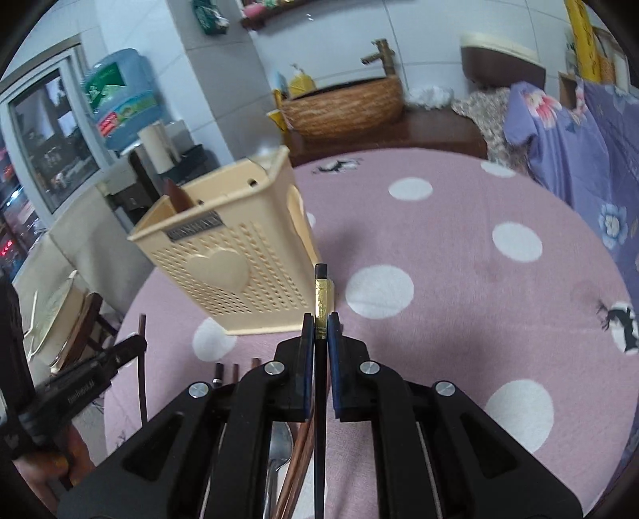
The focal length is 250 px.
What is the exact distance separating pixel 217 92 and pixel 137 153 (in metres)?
0.34

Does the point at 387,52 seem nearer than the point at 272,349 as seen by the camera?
No

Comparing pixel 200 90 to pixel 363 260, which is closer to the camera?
pixel 363 260

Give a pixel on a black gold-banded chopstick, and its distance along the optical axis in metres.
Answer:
(320,296), 0.132 metres

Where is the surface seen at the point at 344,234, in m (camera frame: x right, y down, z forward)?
(0.032, -0.031, 0.324)

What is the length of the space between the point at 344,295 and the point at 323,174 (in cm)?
31.5

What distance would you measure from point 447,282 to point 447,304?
2.6cm

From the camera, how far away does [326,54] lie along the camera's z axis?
730 mm

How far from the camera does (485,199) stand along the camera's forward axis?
0.29 metres

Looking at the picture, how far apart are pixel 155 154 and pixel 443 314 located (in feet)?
2.69

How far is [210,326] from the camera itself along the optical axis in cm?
27.4

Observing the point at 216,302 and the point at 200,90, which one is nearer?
the point at 216,302

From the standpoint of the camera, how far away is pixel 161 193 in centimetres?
69.0

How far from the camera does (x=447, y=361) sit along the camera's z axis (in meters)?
0.17

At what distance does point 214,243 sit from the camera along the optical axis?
0.16 metres

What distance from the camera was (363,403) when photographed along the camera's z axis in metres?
0.06

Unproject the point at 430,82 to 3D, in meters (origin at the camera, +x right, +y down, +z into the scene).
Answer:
(0.419, -0.666, 0.683)

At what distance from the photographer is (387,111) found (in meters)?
0.56
